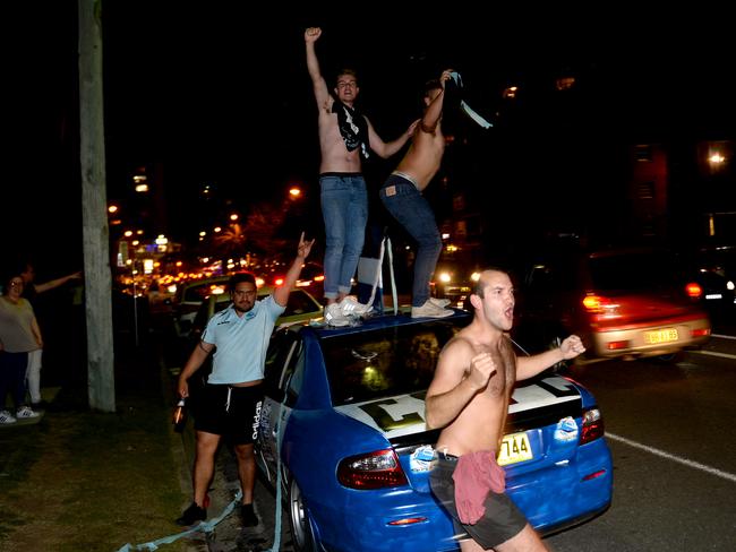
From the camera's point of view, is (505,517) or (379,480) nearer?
(505,517)

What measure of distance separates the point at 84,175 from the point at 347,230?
17.8 feet

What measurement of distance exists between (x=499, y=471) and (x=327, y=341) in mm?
1851

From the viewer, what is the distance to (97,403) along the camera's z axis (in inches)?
366

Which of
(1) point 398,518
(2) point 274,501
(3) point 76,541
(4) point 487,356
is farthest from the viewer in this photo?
(2) point 274,501

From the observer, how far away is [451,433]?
2957 millimetres

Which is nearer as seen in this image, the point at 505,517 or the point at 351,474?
the point at 505,517

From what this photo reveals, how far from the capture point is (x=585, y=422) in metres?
3.75

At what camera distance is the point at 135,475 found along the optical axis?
639 centimetres

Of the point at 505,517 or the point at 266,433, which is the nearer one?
the point at 505,517

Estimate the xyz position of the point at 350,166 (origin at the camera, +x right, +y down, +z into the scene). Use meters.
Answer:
(-0.15, -0.92, 5.48)

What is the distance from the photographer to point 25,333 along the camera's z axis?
853 centimetres

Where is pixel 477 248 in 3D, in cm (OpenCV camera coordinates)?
(868, -220, 5166)

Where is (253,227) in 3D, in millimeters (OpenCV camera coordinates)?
(-8358, -3500, 47312)

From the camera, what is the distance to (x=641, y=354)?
8680 mm

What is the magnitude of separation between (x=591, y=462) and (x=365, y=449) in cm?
134

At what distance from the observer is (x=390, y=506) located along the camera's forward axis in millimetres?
3303

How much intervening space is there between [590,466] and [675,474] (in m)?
2.08

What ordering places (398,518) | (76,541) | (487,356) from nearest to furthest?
(487,356) < (398,518) < (76,541)

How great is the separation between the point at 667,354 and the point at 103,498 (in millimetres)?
7759

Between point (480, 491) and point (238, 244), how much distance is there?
4928cm

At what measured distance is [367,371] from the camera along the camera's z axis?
14.3 feet

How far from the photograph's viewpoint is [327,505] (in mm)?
3545
